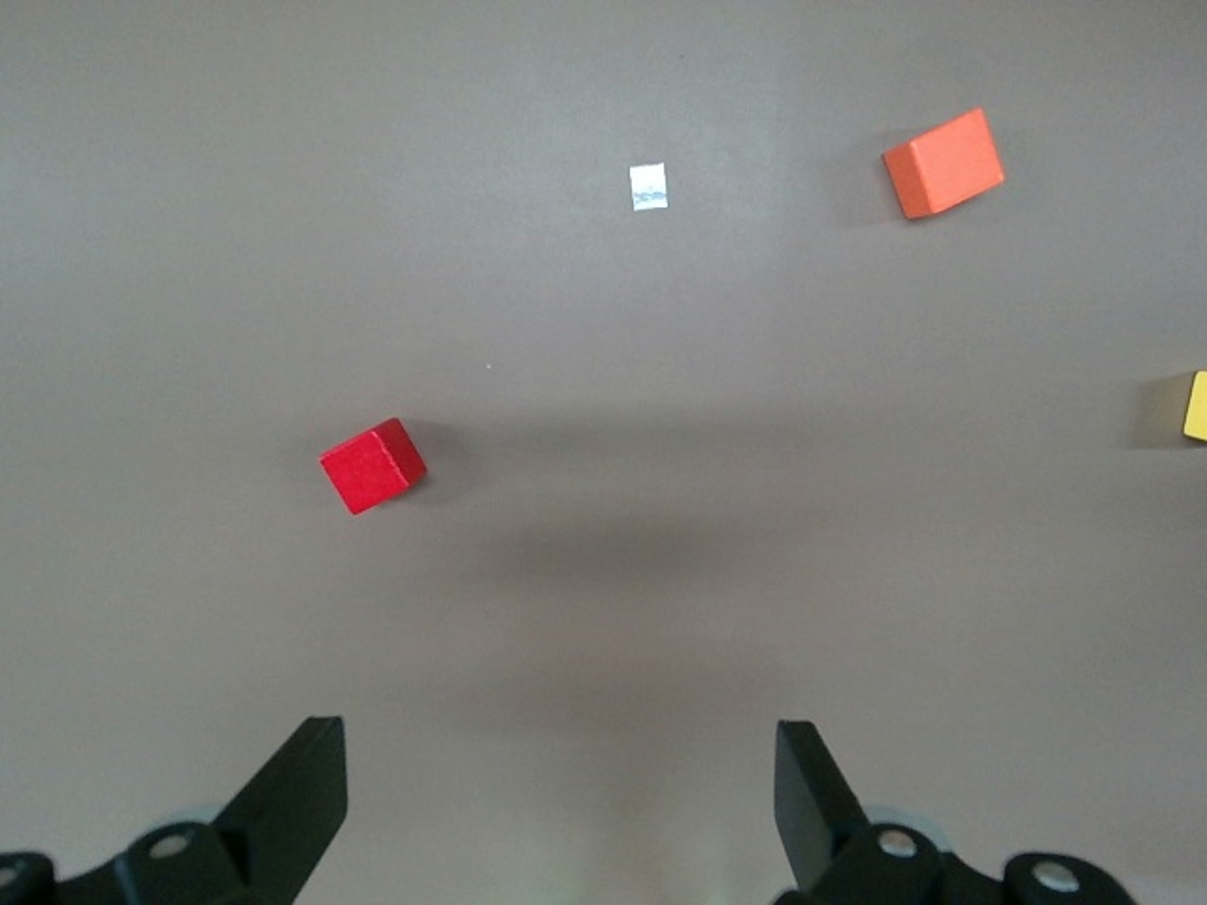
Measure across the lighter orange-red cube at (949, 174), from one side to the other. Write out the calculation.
True size ≈ 4.9 cm
Edge pixels: (928, 131), (963, 200)
Size in pixels = √((963 - 928)² + (200 - 131)²) = 77 px
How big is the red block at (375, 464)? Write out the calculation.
True size ≈ 6.2 cm
Edge pixels: (336, 487), (412, 444)
Size in pixels = √((412 - 336)² + (487 - 444)²) = 87 px
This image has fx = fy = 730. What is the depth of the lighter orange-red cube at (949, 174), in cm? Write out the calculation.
Distance = focal length · true size / size in pixels = 730 · 4.9 / 77 = 46.5 cm
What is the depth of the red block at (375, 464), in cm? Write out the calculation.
Distance = focal length · true size / size in pixels = 730 · 6.2 / 87 = 52.0 cm
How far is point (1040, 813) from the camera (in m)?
0.638
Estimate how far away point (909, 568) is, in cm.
58.2
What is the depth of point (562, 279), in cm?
53.1
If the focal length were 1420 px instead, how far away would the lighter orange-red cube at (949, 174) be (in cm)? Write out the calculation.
Distance = focal length · true size / size in pixels = 1420 · 4.9 / 77 = 90.4 cm
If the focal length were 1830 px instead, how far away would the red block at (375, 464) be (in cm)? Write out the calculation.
Distance = focal length · true size / size in pixels = 1830 · 6.2 / 87 = 130.4 cm
